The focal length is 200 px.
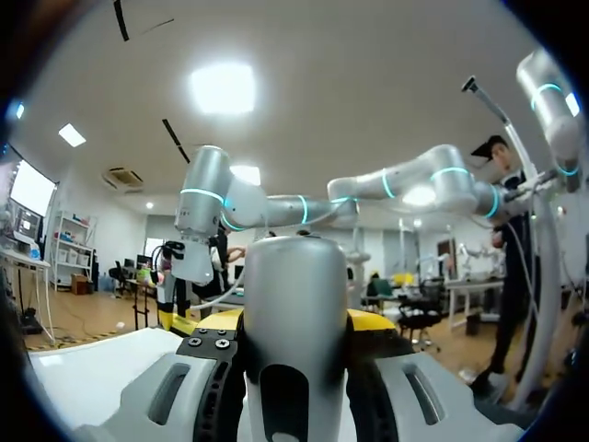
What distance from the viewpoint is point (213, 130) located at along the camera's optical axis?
2.092 m

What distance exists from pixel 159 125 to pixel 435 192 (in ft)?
9.356

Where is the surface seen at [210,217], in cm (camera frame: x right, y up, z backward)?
(-17.3, 1.9, -35.3)

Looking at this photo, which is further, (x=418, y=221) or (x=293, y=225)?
(x=418, y=221)

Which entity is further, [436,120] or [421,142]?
[421,142]

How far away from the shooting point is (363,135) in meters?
2.221

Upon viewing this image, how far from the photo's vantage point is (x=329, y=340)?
0.072 meters

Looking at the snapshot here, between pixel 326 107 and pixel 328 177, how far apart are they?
60.57 inches

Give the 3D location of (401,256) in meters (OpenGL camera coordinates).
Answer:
(2.675, -0.757, -4.555)

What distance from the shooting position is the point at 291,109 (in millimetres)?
1861

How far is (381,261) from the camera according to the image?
15.479 ft

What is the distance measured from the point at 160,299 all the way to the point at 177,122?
2.473 metres

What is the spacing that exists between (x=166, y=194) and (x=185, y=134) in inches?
90.23

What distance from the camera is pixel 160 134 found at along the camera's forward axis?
1.965m

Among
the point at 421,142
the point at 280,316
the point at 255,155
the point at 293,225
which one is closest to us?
the point at 280,316

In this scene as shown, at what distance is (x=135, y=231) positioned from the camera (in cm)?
421.0

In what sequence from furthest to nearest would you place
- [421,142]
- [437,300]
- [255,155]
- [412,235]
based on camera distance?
[412,235], [255,155], [421,142], [437,300]

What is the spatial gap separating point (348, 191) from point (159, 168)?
350.8 cm

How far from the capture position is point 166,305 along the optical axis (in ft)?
0.967

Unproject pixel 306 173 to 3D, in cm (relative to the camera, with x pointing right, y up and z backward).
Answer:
(11.7, 90.8, -320.6)

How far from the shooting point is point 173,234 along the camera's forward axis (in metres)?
4.403

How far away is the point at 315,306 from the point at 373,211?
474.6cm

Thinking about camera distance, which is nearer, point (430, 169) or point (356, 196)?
point (430, 169)
